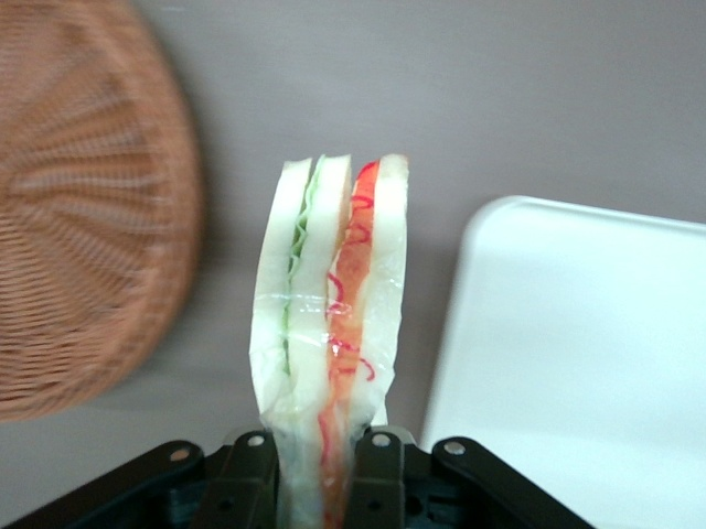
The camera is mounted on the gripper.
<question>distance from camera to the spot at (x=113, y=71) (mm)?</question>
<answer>253 mm or so.</answer>
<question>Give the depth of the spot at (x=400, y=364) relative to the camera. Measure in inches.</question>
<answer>12.3 in.</answer>
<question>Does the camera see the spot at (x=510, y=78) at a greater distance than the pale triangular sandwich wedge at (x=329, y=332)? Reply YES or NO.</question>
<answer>YES</answer>
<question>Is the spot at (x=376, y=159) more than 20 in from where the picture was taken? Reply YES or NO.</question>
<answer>NO</answer>
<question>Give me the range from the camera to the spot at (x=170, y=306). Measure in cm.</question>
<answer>Depth: 24.5 cm.</answer>
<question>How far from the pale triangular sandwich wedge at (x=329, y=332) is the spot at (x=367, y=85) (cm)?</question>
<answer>Estimated: 19.9 cm.</answer>
